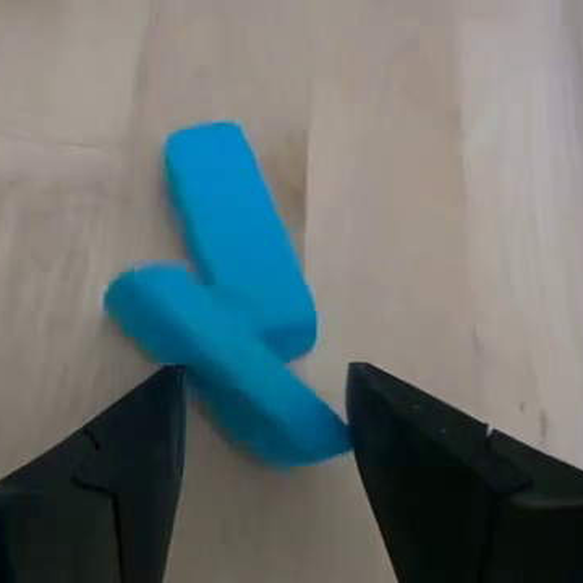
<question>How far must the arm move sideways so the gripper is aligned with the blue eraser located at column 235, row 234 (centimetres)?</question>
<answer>Left by 0.6 cm.</answer>
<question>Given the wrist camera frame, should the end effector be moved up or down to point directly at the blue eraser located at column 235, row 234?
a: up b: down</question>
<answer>a: up</answer>
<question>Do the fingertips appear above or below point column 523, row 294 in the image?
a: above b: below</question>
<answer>b: below</answer>
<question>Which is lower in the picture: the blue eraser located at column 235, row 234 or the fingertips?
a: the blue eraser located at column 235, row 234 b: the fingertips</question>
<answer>b: the fingertips</answer>
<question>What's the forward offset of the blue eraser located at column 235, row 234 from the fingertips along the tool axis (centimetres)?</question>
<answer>1.4 cm.</answer>
